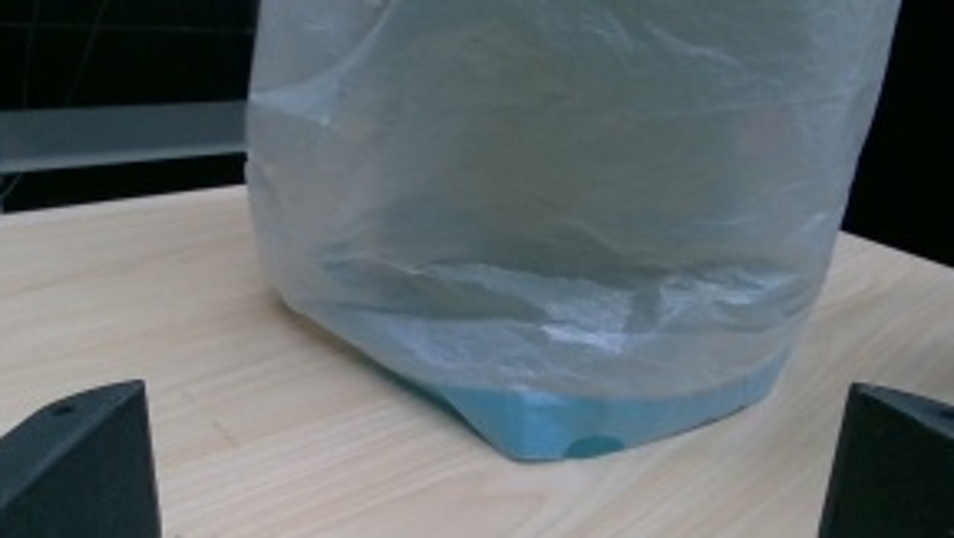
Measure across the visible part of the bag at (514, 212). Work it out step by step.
Physical size: about 24.5 cm
Opposite edges: (252, 212), (843, 212)
Size in pixels = 843 - 252 = 591 px
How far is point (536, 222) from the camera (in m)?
0.254
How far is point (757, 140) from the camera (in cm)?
24.6
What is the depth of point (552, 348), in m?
0.268
